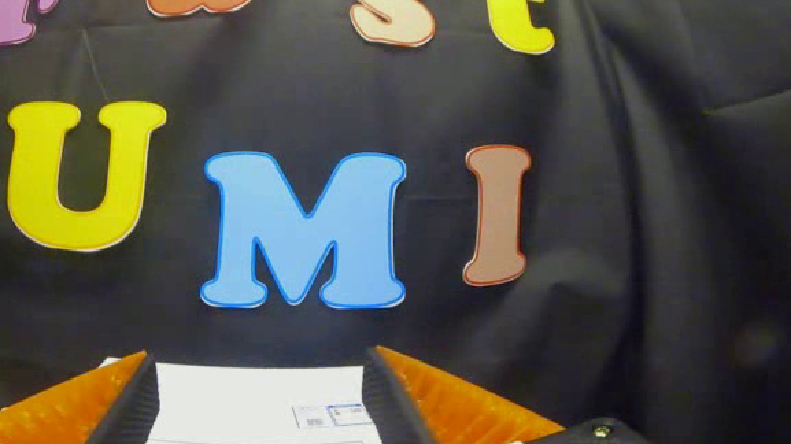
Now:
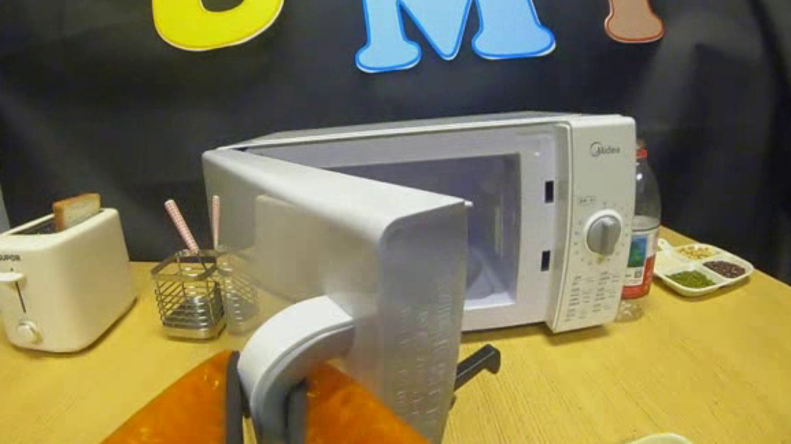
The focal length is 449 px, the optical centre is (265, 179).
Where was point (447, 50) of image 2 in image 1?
[294, 295]
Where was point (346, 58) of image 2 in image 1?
[191, 287]
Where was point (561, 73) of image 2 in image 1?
[404, 315]
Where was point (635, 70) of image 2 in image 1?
[483, 306]
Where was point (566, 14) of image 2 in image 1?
[426, 259]
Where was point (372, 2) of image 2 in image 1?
[228, 235]
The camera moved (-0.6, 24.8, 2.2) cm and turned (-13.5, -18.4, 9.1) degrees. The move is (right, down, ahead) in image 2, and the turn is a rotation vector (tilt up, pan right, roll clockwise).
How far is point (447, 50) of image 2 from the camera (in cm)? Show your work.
Match in image 1: (294, 295)
Lens distortion: too large to triangulate
Estimated depth ≈ 64.2 cm
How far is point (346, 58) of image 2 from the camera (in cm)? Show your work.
Match in image 1: (191, 287)
Lens distortion: too large to triangulate
Estimated depth ≈ 70.0 cm
